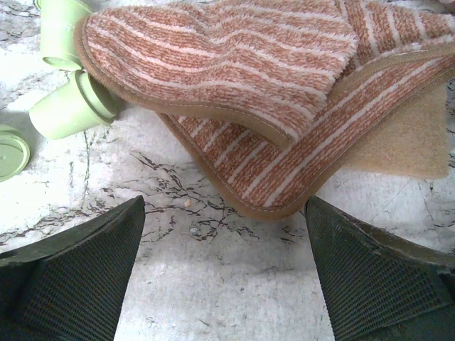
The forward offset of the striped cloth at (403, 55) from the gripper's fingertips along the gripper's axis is 5 cm.
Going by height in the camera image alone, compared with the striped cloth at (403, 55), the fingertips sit lower.
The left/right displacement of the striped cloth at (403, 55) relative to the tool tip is 9 cm right.
